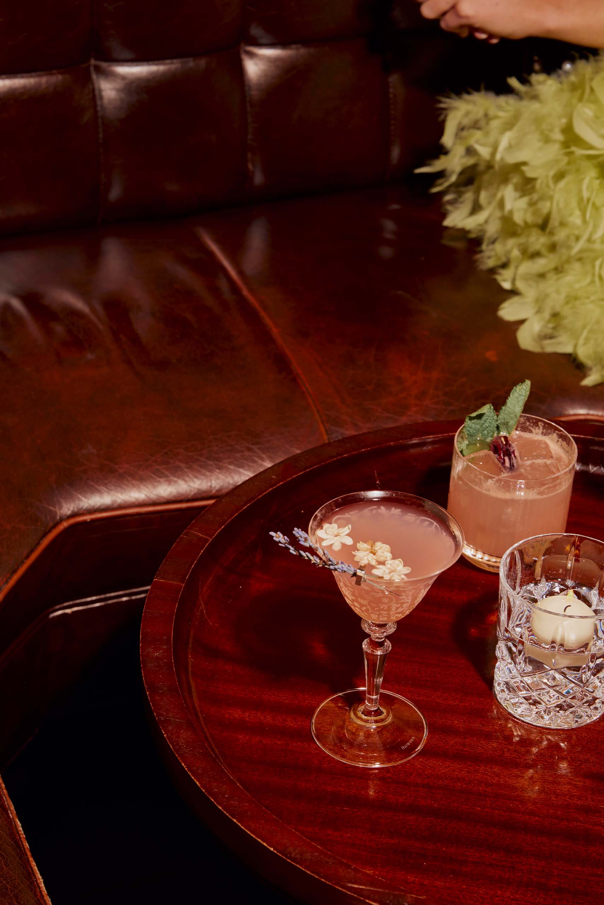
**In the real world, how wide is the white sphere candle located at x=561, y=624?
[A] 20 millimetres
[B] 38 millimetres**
B

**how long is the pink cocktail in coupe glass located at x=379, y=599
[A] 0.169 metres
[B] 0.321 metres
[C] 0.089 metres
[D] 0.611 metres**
A

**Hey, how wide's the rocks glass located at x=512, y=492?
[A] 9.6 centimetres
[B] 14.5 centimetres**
A

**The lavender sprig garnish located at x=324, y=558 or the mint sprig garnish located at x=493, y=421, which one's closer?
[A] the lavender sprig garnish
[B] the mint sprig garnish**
A

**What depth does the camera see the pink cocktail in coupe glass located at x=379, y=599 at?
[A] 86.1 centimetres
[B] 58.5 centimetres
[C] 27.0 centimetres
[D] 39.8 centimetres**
A

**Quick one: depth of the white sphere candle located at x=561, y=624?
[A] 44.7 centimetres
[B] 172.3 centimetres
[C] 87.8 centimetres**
C

